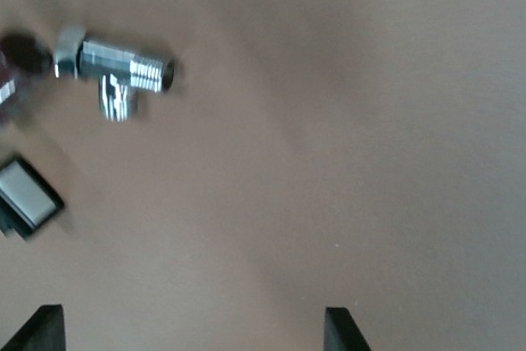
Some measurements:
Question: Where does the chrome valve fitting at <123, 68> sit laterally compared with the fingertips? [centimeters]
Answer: left: 3.7

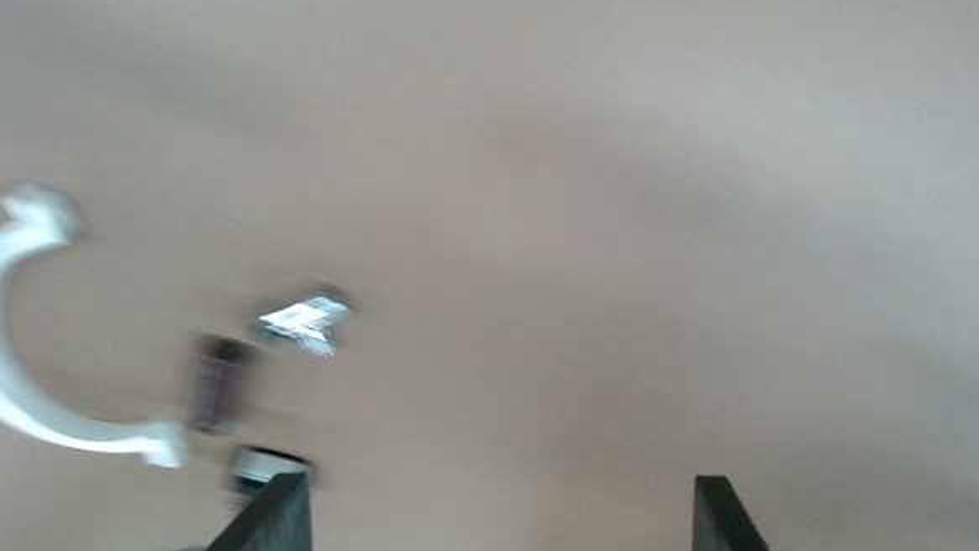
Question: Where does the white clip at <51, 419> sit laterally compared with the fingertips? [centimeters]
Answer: left: 32.5

